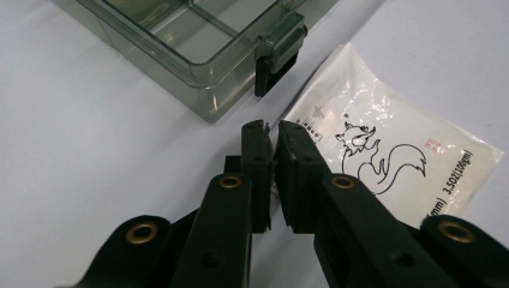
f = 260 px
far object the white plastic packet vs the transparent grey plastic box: the transparent grey plastic box
